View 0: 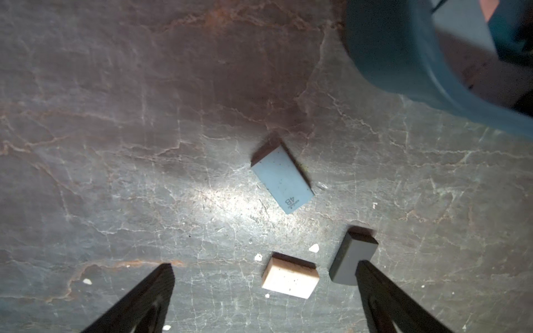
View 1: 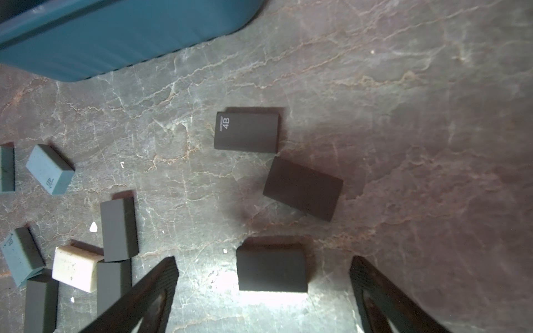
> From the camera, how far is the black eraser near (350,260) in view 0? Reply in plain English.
It's 155 mm away.
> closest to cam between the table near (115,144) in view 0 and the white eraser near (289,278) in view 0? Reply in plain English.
Looks like the table.
